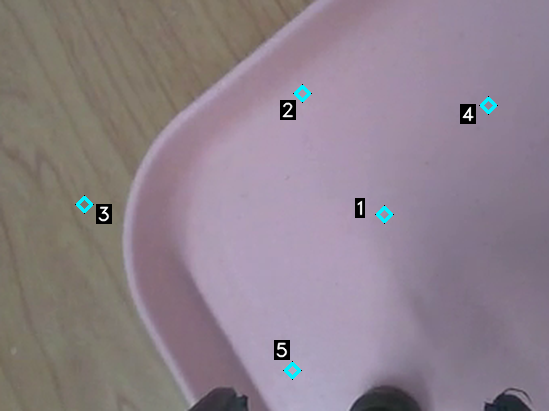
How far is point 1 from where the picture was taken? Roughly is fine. ~5 in
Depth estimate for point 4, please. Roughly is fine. ~5 in
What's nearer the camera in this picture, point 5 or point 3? Point 5
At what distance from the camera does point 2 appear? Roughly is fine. ~6 in
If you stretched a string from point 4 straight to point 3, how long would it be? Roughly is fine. ~4 in
